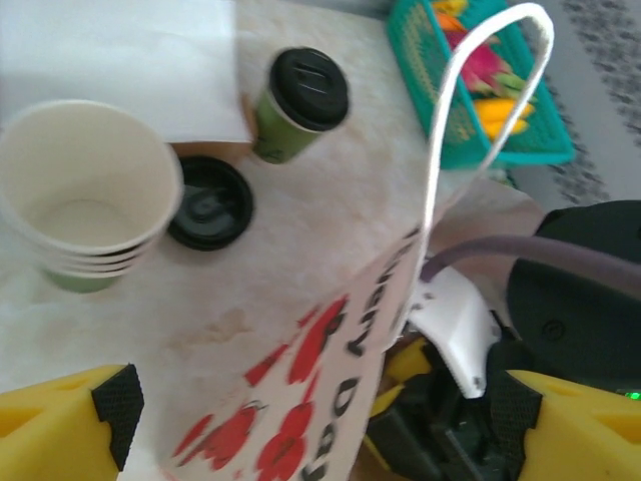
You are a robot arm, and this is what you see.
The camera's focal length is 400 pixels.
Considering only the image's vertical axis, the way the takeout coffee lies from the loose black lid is up.
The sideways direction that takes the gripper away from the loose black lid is right.
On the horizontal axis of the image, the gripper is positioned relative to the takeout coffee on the right.
